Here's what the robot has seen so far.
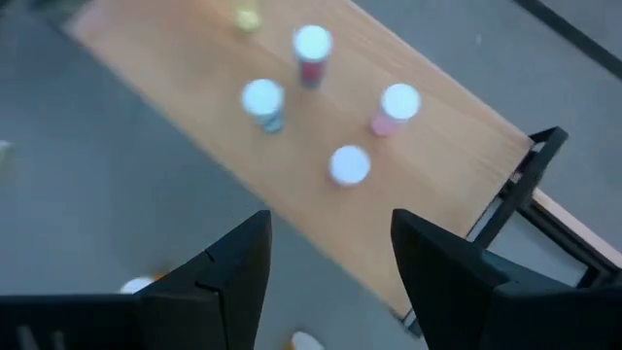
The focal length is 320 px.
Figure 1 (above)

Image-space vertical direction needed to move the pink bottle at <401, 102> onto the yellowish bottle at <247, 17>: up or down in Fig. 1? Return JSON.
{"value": "up"}
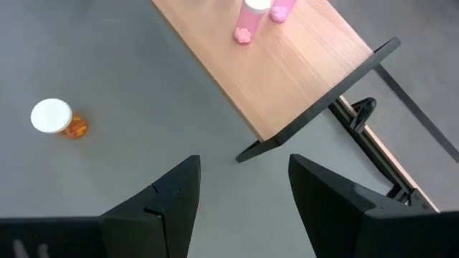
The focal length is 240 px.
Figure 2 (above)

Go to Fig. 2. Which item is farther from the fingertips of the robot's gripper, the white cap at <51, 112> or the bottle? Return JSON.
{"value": "white cap"}
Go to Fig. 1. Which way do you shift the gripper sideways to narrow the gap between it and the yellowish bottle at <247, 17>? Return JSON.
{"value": "left"}
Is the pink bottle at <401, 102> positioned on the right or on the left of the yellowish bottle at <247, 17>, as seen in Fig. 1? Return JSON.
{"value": "right"}
